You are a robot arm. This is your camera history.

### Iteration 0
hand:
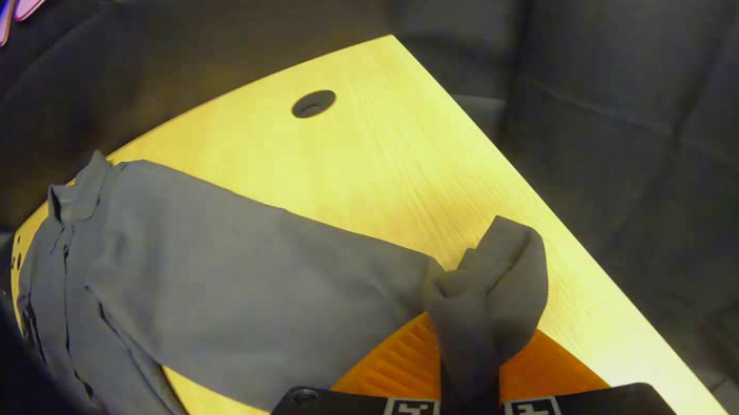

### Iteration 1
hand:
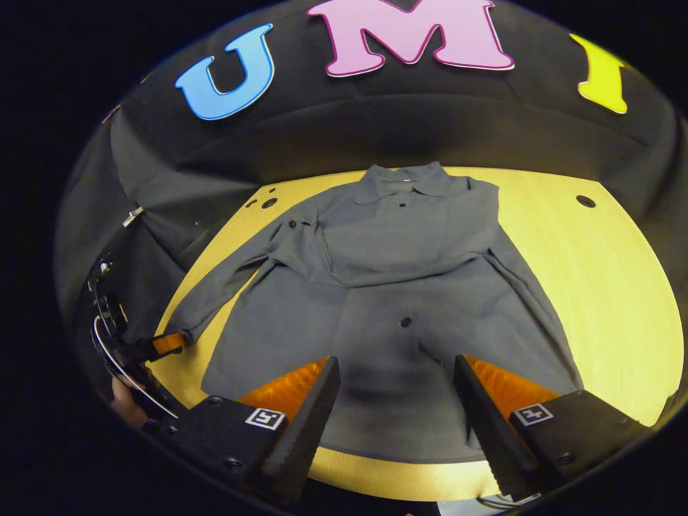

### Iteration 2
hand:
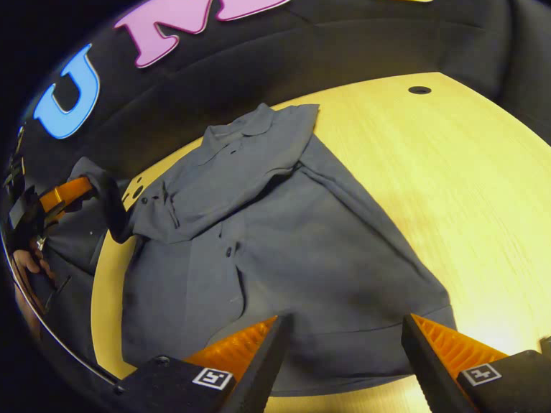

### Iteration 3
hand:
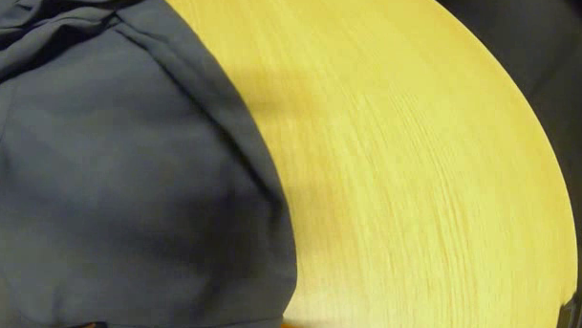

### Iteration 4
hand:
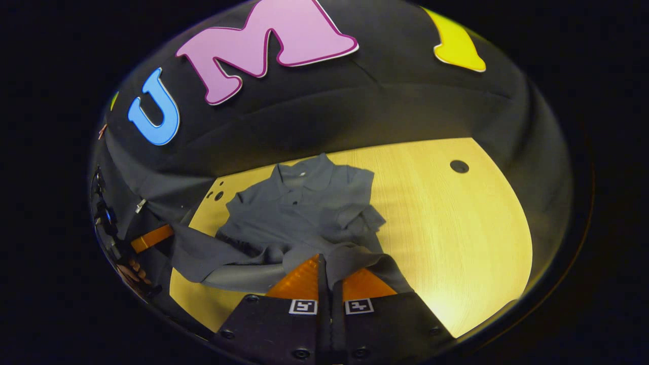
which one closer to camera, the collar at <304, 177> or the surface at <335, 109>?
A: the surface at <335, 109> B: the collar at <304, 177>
A
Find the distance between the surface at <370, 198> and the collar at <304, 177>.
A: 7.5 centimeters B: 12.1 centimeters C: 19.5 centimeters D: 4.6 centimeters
C
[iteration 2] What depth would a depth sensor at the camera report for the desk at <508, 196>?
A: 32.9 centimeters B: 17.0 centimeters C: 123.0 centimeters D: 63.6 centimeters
B
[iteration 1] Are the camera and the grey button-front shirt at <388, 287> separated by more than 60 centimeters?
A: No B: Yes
A
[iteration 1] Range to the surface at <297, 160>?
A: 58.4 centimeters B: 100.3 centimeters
A
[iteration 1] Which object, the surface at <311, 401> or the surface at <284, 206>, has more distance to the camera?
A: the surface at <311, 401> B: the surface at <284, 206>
B
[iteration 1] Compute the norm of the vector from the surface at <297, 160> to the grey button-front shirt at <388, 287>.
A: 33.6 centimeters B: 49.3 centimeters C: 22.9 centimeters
B
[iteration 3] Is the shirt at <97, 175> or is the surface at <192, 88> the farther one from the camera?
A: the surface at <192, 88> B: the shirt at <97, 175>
A
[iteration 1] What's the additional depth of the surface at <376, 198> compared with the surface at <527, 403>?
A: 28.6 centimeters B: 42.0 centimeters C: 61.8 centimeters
B
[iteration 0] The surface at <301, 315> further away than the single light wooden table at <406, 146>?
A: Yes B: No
B
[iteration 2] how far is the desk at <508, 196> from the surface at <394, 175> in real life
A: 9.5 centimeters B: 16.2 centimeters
B
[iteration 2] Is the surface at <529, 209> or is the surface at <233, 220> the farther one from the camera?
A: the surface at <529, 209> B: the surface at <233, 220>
B
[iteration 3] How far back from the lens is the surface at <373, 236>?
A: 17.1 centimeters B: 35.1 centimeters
A
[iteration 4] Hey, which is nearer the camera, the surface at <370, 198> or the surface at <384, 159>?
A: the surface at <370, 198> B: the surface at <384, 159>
A
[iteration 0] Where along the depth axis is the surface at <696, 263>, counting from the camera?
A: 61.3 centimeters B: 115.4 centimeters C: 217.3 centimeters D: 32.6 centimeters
D
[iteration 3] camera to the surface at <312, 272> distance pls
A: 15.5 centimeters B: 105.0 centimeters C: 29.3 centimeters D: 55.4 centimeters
A
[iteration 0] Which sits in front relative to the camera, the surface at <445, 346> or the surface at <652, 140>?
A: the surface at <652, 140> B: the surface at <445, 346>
B
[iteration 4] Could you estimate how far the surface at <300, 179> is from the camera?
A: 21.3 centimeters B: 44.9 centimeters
B
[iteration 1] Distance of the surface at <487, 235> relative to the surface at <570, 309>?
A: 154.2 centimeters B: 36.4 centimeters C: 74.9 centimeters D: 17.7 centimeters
D
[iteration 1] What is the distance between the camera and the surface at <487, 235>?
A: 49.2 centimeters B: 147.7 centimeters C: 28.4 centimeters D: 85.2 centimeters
C
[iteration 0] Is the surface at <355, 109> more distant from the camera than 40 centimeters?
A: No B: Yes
A
